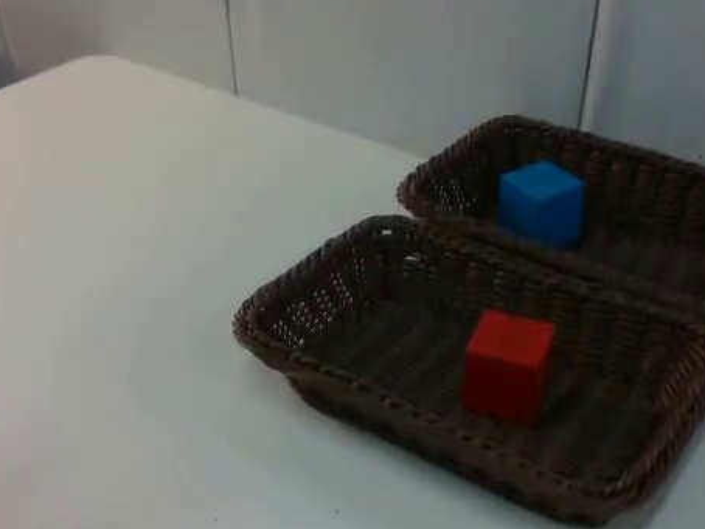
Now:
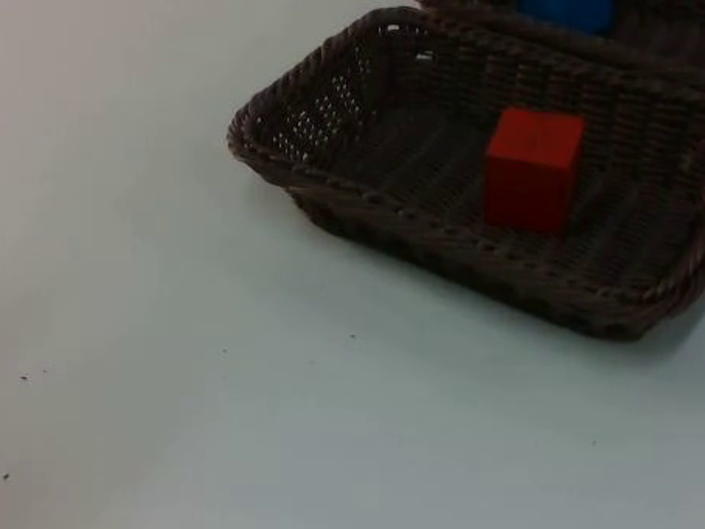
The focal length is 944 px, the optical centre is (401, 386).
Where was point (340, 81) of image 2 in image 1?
[337, 276]
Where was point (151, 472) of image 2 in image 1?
out of view
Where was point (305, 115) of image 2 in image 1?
[303, 305]
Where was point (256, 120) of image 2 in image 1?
[260, 309]
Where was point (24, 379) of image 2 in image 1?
out of view
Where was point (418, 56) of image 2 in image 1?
[408, 257]
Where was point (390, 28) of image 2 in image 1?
[384, 233]
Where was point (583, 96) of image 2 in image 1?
[554, 302]
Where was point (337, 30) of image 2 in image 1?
[337, 233]
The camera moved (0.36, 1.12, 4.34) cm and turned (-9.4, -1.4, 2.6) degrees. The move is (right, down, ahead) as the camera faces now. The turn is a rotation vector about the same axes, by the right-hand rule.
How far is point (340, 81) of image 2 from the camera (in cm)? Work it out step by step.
Match in image 1: (337, 276)
Lens distortion: small
Corrected for the turn = (337, 276) rotated by (9.4, 1.4, -2.6) degrees = (350, 117)
Disparity in y = 117 - 81 = 36 px
Pixels from centre = 117 - 386 = -269 px
Depth = (focal length * move down - pixels from centre * move ahead) / disparity = (944 * 1.12 - (-269) * 4.34) / 36 = (1057.28 - (-1167.46)) / 36 = 2224.74 / 36 = 61.8 cm
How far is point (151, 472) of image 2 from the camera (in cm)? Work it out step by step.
Match in image 1: out of view, so can't triangulate
Depth by eye: about 47.7 cm
